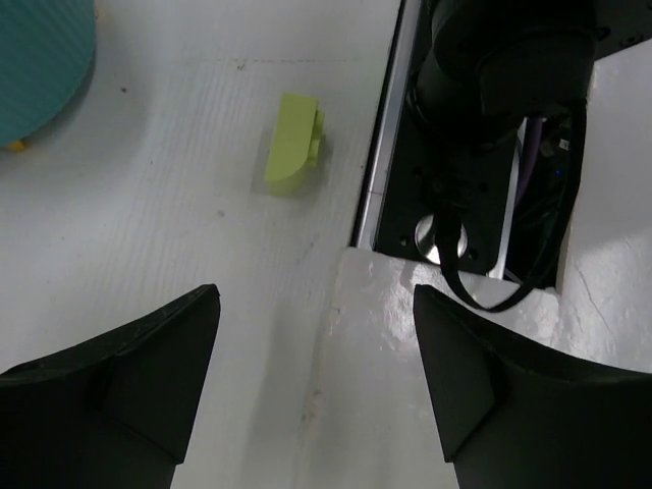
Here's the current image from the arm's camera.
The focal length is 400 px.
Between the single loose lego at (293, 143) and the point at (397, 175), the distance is 6.6 cm.
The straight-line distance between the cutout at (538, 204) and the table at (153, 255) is 22.7 cm.
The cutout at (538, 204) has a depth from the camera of 23.8 cm.
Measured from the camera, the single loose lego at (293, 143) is 20.4 cm away.
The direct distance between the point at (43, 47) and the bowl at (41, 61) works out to 0.7 cm.
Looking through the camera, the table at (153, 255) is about 22.1 cm away.
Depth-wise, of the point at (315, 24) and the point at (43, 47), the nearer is the point at (43, 47).
